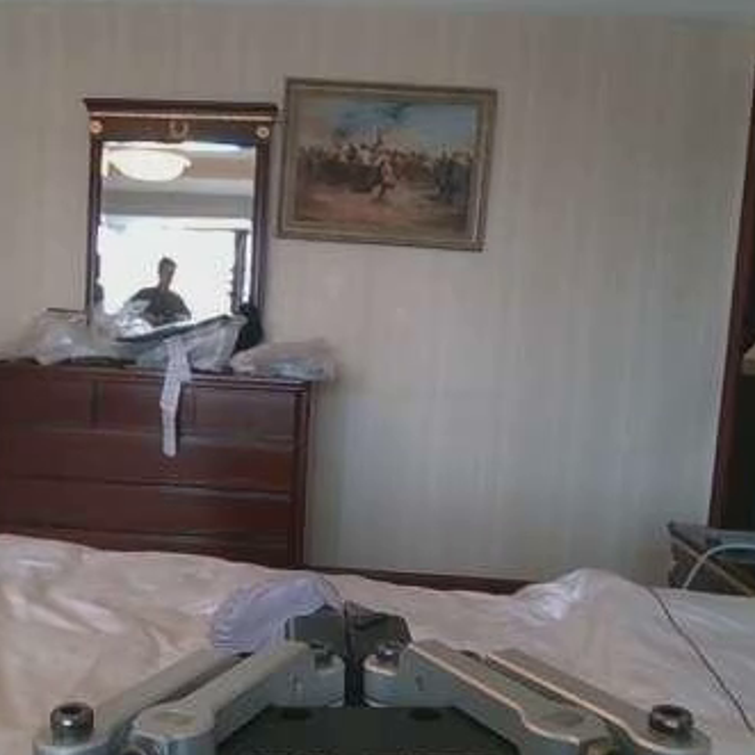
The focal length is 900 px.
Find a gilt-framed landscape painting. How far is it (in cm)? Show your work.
Location: (384, 156)
Edge pixels: (284, 158), (486, 170)
Apparent span = √((486 - 284)² + (170 - 158)²) = 202 px
Real span ≈ 78.9 cm
Distance from the camera = focal length · real span / apparent span = 900 · 78.9 / 202 = 351.5 cm
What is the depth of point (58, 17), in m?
3.532
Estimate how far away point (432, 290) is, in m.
3.533
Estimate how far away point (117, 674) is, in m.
1.154
